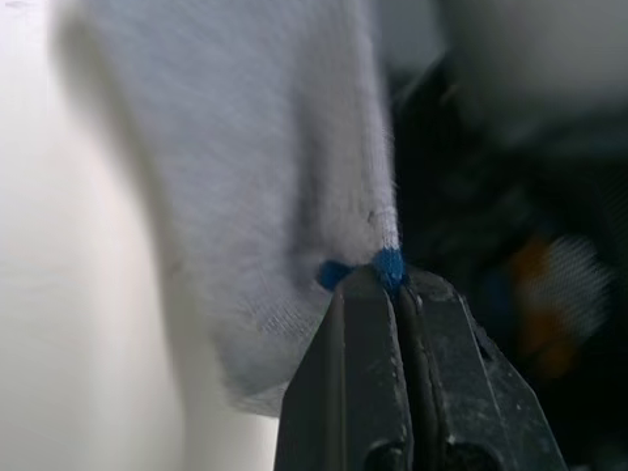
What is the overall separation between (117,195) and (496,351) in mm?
151

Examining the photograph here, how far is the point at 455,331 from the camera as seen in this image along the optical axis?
70mm

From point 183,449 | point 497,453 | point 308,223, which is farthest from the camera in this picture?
point 183,449

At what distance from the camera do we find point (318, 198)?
110mm

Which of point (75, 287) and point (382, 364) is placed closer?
point (382, 364)

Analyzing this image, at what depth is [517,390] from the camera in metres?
0.064

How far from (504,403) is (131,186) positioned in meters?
0.158

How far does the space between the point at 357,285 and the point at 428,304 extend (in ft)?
0.040

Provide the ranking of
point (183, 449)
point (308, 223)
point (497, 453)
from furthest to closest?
1. point (183, 449)
2. point (308, 223)
3. point (497, 453)

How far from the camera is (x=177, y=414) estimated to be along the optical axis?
0.524 feet

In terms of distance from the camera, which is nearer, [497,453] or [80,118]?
[497,453]

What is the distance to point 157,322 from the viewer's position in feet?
0.555

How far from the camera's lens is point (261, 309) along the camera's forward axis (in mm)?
125

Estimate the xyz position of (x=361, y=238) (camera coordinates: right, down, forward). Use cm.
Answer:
(0.9, 0.1, 9.8)

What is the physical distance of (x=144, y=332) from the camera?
16.7cm

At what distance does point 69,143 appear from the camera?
187mm

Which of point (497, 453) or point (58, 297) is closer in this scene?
point (497, 453)

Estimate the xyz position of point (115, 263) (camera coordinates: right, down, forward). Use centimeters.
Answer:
(-6.5, 0.9, 17.4)

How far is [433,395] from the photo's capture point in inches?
2.42

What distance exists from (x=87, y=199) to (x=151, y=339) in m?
0.054

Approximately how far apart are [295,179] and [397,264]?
37 millimetres

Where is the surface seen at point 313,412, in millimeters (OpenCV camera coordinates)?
(0, 21, 63)
